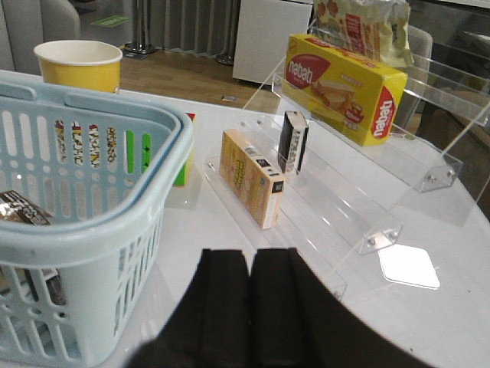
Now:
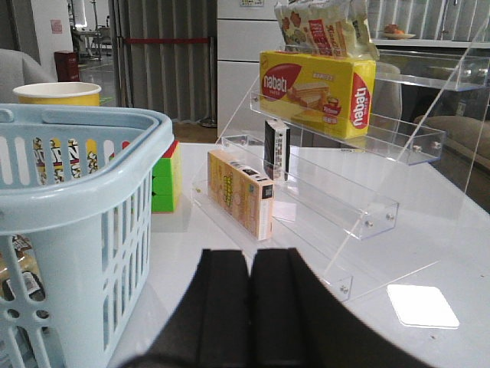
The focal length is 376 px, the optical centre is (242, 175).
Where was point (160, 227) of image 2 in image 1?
[170, 202]
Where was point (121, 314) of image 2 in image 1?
[130, 301]
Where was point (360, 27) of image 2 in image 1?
[398, 32]
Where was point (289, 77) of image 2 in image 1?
[316, 71]
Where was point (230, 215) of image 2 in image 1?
[238, 198]
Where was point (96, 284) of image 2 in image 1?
[112, 292]
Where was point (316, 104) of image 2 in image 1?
[339, 106]
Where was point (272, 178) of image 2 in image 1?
[284, 171]
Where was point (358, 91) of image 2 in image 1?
[384, 104]
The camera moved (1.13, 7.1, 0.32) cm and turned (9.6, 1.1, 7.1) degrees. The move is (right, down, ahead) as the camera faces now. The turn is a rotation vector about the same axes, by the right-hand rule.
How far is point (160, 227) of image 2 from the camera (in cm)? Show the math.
In image 1: (170, 202)
Lens distortion: small
With the camera's turn undone = (170, 202) rotated by (-9.6, -1.1, -7.1) degrees = (168, 276)
Shift in y = 276 − 227 = 49 px
Pixels from centre = 276 − 175 = 101 px
Depth = (focal length × move down − pixels from centre × move ahead) / shift = (376 × 7.1 − 101 × 0.32) / 49 = (2669.6 − 32.32) / 49 = 2637.28 / 49 = 53.8 cm
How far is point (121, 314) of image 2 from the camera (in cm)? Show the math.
In image 1: (130, 301)
Lens distortion: small
With the camera's turn undone = (130, 301) rotated by (-9.6, -1.1, -7.1) degrees = (135, 392)
Shift in y = 392 − 314 = 78 px
Pixels from centre = 392 − 175 = 217 px
Depth = (focal length × move down − pixels from centre × move ahead) / shift = (376 × 7.1 − 217 × 0.32) / 78 = (2669.6 − 69.44) / 78 = 2600.16 / 78 = 33.3 cm
